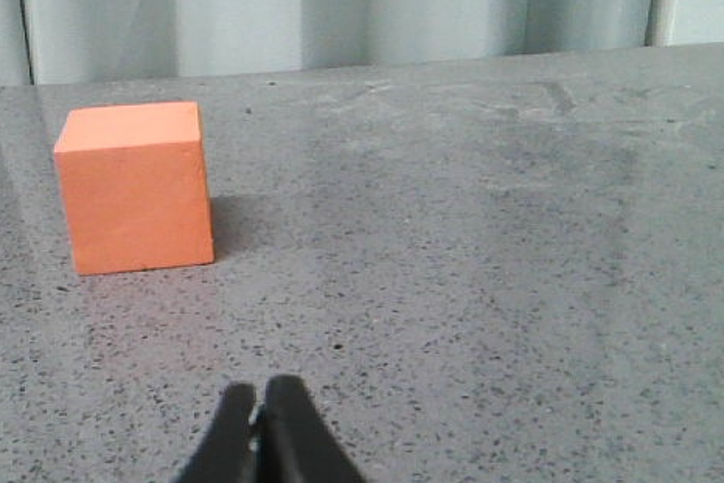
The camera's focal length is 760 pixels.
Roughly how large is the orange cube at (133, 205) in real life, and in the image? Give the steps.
Actual size ≈ 7.9 cm
Endpoints: (124, 106), (140, 270)
Size in the image = √((140 − 124)² + (270 − 106)²) = 165 px
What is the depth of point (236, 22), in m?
0.642
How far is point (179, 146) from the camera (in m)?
0.319
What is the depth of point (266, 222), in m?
0.381
